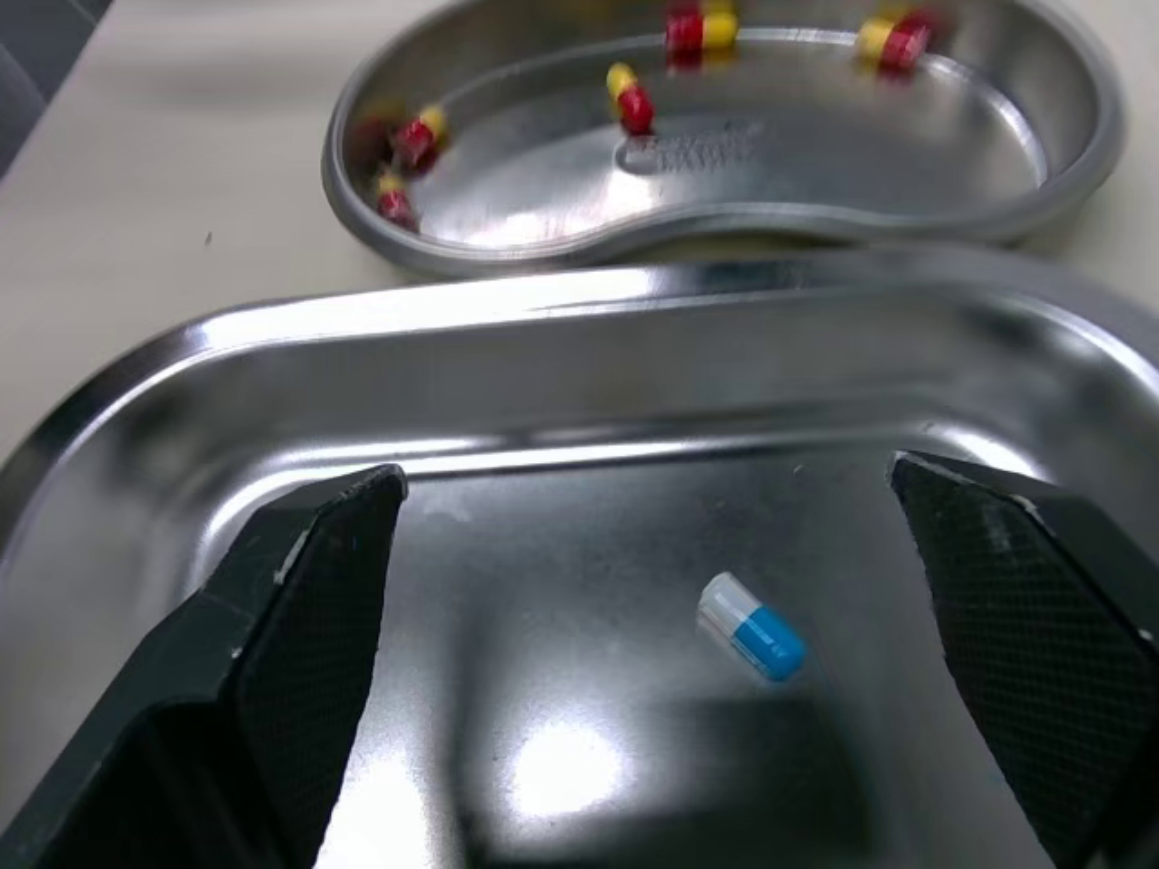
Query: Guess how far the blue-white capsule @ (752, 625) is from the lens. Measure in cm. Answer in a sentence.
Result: Along the camera's viewing axis, the blue-white capsule @ (752, 625) is 12.0 centimetres out.
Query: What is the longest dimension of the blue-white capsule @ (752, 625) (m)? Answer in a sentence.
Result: Along its longest axis, the blue-white capsule @ (752, 625) measures 0.020 metres.
